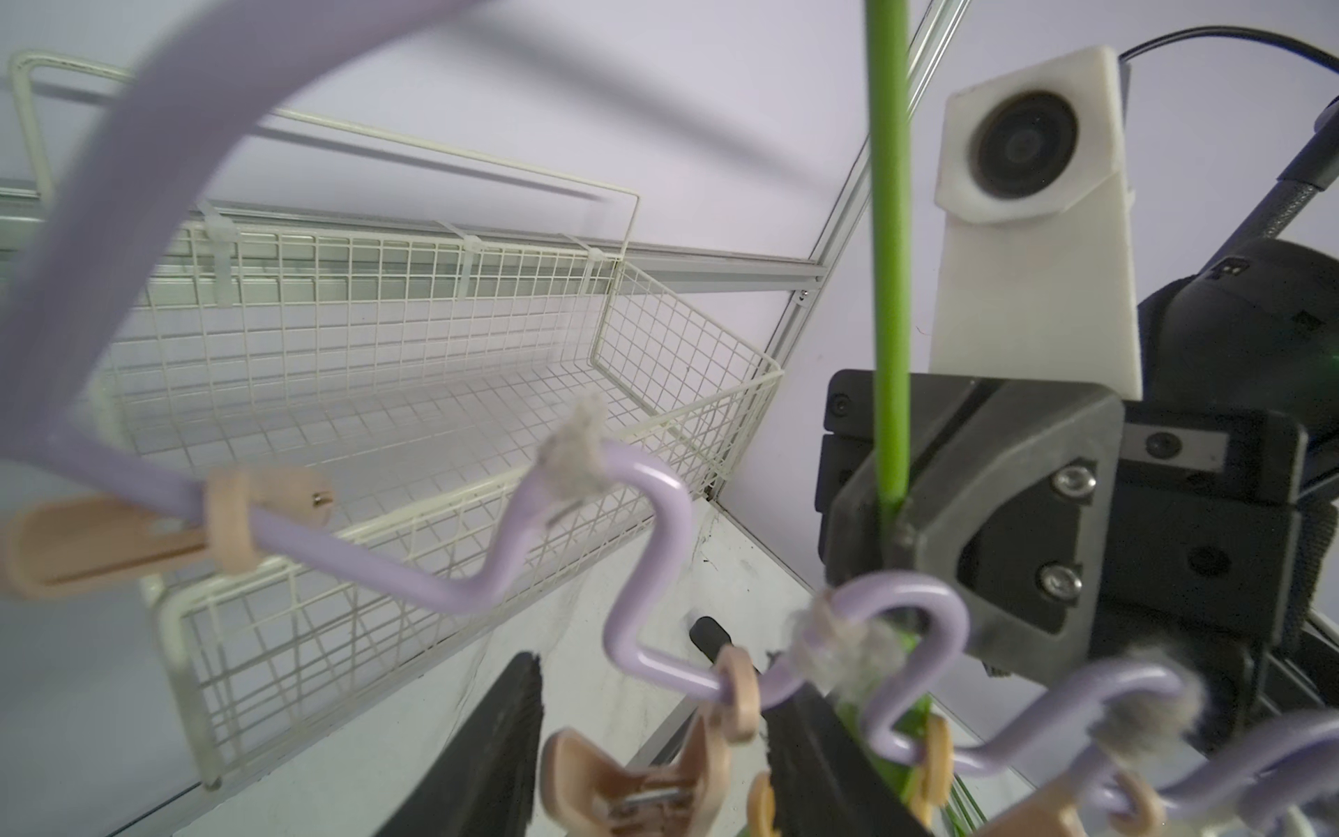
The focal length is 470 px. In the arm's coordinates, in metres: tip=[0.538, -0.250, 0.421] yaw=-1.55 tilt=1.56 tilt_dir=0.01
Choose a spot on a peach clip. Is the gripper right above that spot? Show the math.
Peach clip: pixel (630, 790)
Where the gripper would land: (659, 678)
Error right in the image ~ -0.001 m
Error up in the image ~ -0.013 m
Image right, in the arm's axes = (cos(yaw), sin(yaw)) = (cos(-1.55), sin(-1.55)) = (0.021, -1.000)
Image up, in the arm's axes = (-sin(yaw), cos(yaw)) = (1.000, 0.021)
Move = error right * image right + error up * image up = -0.001 * (0.021, -1.000) + (-0.013) * (1.000, 0.021) = (-0.013, 0.001) m
Target = tip + move = (0.538, -0.250) + (-0.013, 0.001) = (0.525, -0.249) m
Distance to move = sqrt((-0.013)**2 + 0.001**2) = 0.013 m
Lined up (within 0.02 m)? 0.013 < 0.02, so yes
